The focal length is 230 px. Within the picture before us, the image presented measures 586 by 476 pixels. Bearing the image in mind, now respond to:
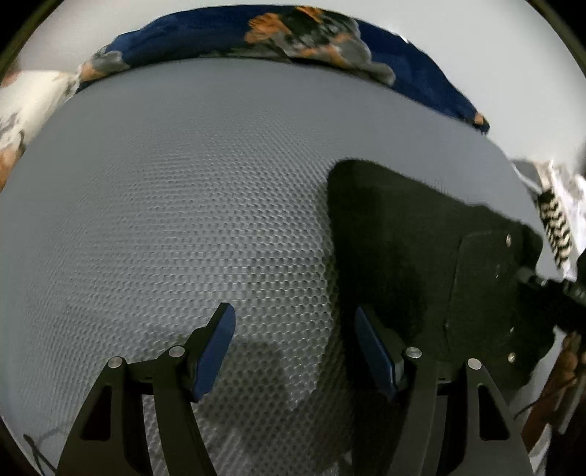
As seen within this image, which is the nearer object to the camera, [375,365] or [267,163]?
[375,365]

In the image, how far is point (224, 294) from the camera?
0.448ft

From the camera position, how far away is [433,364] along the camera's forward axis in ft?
0.213

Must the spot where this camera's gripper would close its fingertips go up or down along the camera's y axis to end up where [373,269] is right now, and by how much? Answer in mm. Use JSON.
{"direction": "up", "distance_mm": 21}

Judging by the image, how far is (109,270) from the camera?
0.125 meters

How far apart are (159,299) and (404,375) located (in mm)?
142

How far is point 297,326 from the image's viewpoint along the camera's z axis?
0.136 meters

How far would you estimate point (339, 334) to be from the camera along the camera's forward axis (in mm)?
138

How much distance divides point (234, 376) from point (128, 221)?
0.138 meters

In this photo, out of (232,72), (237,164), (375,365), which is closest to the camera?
(375,365)

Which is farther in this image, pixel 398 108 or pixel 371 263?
pixel 398 108

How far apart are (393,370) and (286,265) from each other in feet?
0.323

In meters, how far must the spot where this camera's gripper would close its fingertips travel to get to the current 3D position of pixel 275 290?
0.019

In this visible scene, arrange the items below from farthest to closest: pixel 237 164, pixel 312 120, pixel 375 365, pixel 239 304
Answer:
1. pixel 312 120
2. pixel 237 164
3. pixel 239 304
4. pixel 375 365

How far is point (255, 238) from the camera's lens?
15.6cm

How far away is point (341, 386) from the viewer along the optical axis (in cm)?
12.4

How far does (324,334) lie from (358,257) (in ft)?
0.184

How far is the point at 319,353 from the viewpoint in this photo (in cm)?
13.1

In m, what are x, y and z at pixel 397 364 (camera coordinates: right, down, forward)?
(0.039, 0.043, 0.070)

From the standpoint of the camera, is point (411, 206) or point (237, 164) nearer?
point (411, 206)

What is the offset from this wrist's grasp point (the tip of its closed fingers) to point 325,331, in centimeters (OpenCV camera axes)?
(2.1, 1.8, 0.8)

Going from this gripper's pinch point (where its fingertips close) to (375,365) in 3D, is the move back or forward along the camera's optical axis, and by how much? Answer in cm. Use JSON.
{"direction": "back", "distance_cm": 4.6}

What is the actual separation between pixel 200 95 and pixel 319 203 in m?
0.216

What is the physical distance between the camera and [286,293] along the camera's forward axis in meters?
0.144

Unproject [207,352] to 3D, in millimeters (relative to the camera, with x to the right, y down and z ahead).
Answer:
(-36, 43, 82)

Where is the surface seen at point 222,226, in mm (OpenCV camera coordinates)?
(-50, -16, 155)
